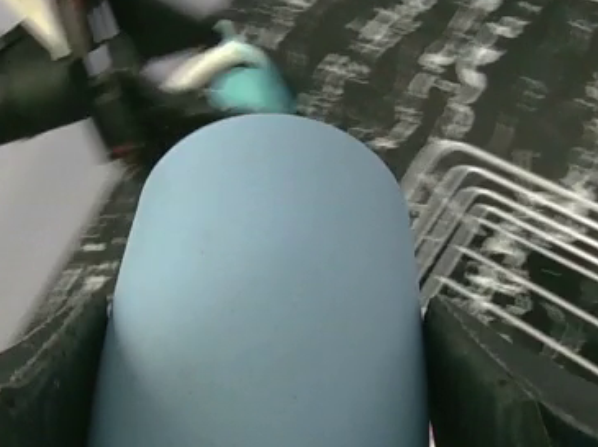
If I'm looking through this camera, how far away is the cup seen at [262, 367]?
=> Roughly 4.1 inches.
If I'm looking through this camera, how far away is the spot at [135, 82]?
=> Roughly 11.8 inches.
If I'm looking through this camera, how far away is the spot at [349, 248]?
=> Roughly 5.0 inches.
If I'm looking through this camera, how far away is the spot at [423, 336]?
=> Roughly 5.1 inches.
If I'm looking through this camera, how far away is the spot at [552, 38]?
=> Roughly 23.6 inches.
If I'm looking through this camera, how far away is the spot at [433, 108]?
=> Roughly 25.1 inches.
